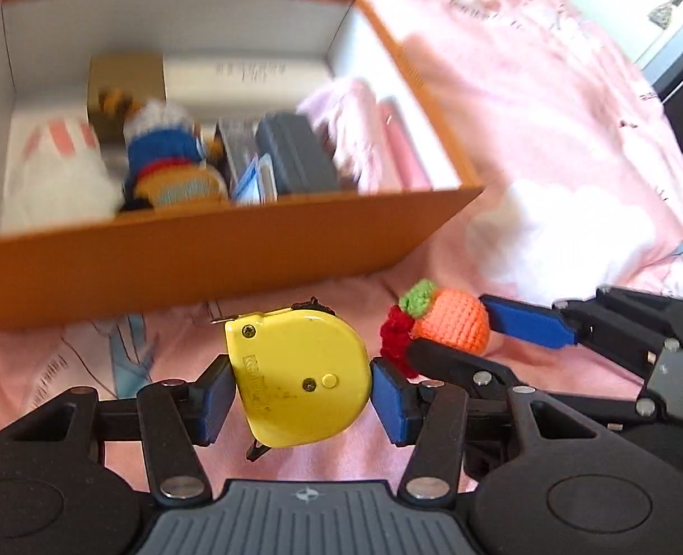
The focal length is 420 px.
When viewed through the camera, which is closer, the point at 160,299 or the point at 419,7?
the point at 160,299

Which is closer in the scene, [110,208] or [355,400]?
[355,400]

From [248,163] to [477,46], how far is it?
0.263 m

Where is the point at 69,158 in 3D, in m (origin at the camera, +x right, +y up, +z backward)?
(-0.148, 0.065, -0.187)

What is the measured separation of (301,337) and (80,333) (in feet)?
0.555

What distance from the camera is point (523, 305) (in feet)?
0.647

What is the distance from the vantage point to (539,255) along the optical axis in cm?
28.4

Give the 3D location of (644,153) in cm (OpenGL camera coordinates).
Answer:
(43.9, 17.1, -46.5)

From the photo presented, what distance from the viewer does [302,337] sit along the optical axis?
0.132 m

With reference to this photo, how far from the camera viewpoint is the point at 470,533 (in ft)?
0.172

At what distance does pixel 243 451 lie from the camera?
231 mm

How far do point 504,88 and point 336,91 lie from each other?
177mm

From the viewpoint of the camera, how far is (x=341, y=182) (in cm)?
26.4

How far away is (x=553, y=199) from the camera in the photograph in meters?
0.284

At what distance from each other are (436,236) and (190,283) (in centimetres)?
18.1

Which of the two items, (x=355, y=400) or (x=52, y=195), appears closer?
(x=355, y=400)

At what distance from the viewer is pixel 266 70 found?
0.331m

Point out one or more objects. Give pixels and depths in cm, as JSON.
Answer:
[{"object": "knitted doll", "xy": [169, 159], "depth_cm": 23.5}, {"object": "white plush", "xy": [58, 171], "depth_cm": 18.1}, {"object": "fruit", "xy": [456, 323], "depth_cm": 19.1}, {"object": "pink bedspread", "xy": [556, 144], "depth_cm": 30.9}, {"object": "gold box", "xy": [125, 82], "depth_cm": 25.0}, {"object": "grey case", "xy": [298, 155], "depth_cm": 24.6}]
